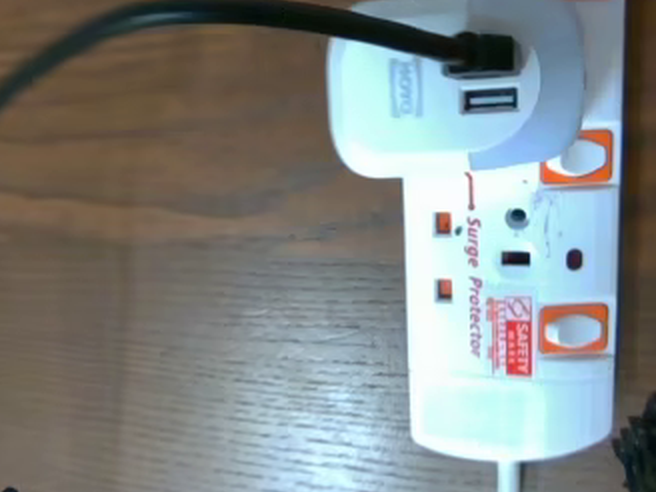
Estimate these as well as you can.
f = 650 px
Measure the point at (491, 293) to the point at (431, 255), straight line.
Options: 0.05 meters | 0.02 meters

0.02 meters

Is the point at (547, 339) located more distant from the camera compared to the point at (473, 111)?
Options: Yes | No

Yes

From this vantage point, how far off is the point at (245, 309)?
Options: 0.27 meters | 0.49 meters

0.27 meters

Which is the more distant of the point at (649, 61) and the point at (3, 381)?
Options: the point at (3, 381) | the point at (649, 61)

the point at (3, 381)

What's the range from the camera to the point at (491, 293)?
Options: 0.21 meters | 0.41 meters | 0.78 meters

0.21 meters

